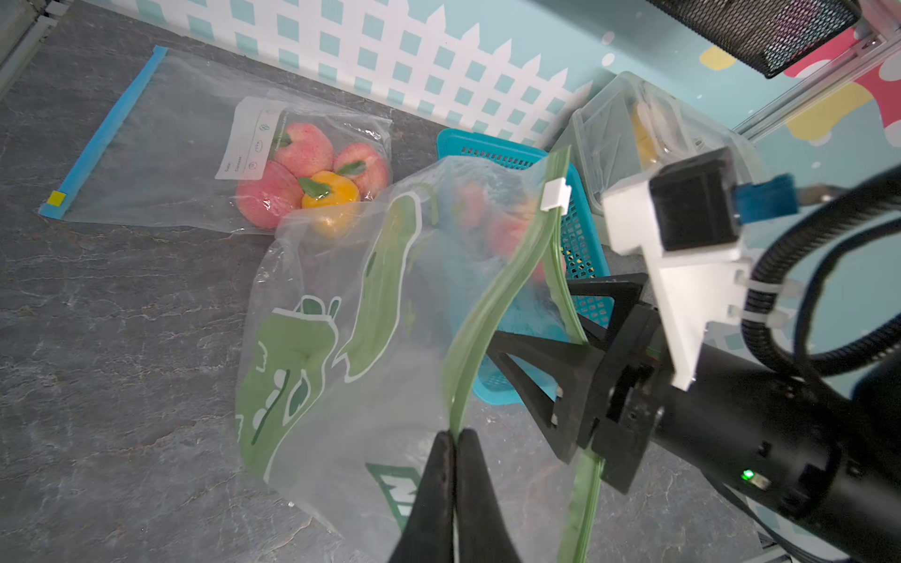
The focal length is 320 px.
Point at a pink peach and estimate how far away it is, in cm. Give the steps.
Location: (270, 196)
Edge pixels: (244, 215), (293, 175)
Apparent size = √((293 − 244)² + (215 − 175)²) = 63 px
Real size ≈ 6.8 cm
Depth = focal length × real size / apparent size = 320 × 6.8 / 63 = 34.5 cm
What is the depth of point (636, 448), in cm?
14.5
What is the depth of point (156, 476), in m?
0.283
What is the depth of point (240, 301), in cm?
35.8
